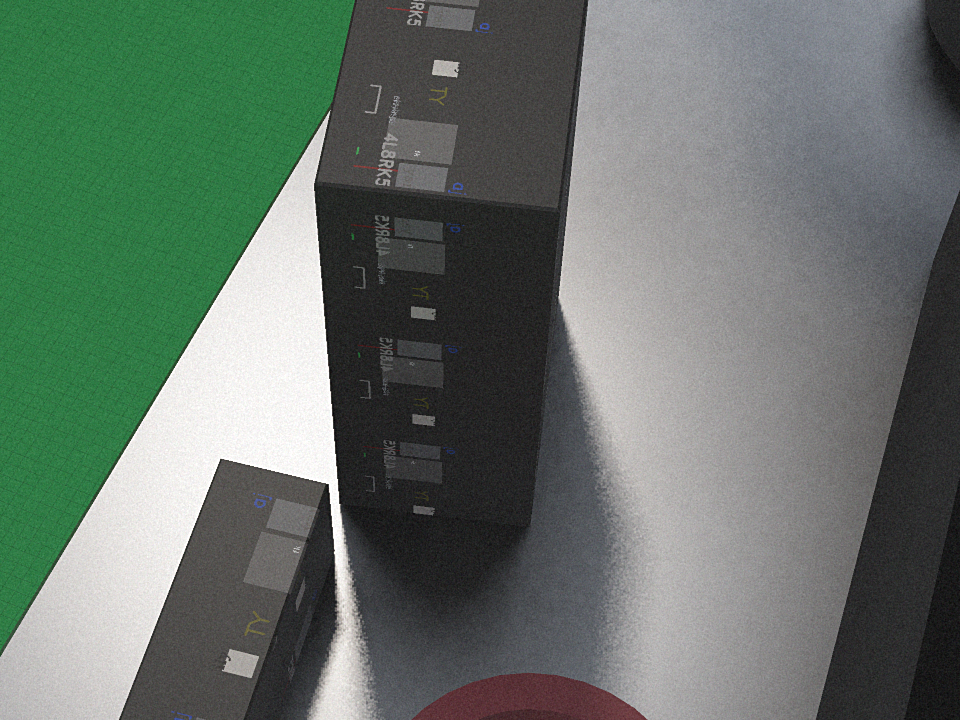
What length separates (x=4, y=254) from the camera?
6.071 ft

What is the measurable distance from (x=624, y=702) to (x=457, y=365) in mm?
116

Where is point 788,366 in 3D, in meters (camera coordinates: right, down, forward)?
(0.110, 0.002, 0.670)

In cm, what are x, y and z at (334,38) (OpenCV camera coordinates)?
(-15.7, -34.6, 202.0)

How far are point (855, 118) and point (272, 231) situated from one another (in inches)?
9.15

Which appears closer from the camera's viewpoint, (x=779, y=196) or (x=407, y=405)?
(x=407, y=405)

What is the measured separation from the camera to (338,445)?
1.974ft

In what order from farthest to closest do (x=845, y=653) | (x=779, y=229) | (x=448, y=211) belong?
(x=779, y=229) → (x=845, y=653) → (x=448, y=211)

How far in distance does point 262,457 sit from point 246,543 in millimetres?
74

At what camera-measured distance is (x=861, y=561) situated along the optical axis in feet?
1.971

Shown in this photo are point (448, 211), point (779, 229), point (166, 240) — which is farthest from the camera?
point (166, 240)

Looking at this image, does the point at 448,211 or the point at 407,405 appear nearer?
the point at 448,211

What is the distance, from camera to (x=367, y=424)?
589 millimetres

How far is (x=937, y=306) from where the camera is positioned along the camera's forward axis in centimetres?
59.9

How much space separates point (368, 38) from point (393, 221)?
56 mm

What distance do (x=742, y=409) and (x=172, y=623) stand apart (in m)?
0.219

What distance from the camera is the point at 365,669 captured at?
23.69 inches

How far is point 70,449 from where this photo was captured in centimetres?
172.9

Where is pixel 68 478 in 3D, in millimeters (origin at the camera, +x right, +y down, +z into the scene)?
(-376, 108, 1712)

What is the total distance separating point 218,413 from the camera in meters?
0.654

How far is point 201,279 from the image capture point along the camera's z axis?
6.034 ft

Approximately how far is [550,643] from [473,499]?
0.176ft

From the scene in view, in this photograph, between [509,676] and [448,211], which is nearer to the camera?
[448,211]
